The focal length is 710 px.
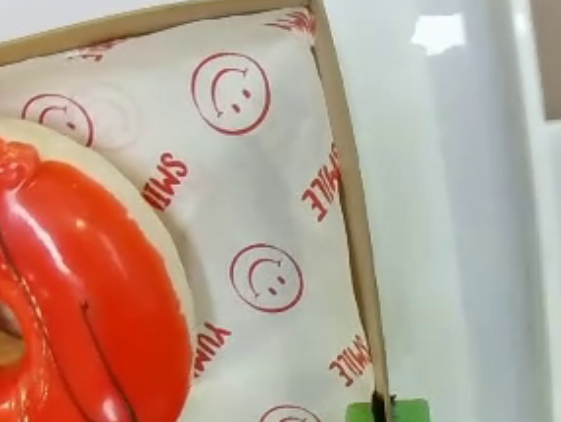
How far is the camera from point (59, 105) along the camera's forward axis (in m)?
0.159

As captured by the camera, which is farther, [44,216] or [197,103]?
[197,103]

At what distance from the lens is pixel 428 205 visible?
0.513ft

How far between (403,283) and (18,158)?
8.9cm

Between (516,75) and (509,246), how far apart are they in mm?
41

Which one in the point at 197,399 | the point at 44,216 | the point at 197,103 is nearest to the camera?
the point at 44,216

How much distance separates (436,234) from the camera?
0.158 metres

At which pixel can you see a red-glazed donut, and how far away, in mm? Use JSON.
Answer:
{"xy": [16, 309], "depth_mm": 138}

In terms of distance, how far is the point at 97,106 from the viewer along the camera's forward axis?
0.158 m

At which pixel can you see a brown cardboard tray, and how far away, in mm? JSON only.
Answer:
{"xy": [350, 150], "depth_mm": 145}

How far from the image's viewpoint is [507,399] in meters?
0.167

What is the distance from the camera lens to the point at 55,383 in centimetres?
14.1

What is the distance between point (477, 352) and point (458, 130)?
0.055m

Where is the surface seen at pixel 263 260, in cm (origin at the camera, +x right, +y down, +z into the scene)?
(-0.4, 1.1, 16.5)

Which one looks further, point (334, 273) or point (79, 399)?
point (334, 273)

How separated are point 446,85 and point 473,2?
19 mm

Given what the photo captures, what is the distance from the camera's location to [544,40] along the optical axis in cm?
14.9

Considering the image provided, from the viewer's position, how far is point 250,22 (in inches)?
5.80

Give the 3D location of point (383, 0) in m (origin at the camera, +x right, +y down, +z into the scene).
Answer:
(0.021, -0.044, 0.144)
